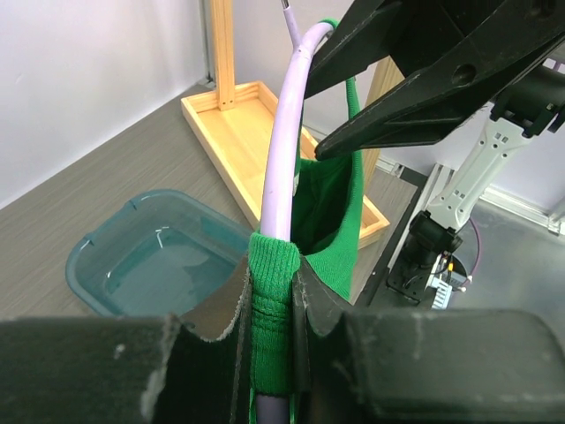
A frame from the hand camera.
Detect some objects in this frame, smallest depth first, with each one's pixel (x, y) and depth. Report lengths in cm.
1. teal plastic bin: [165, 252], 67.7 cm
2. wooden rack: [233, 123], 93.2 cm

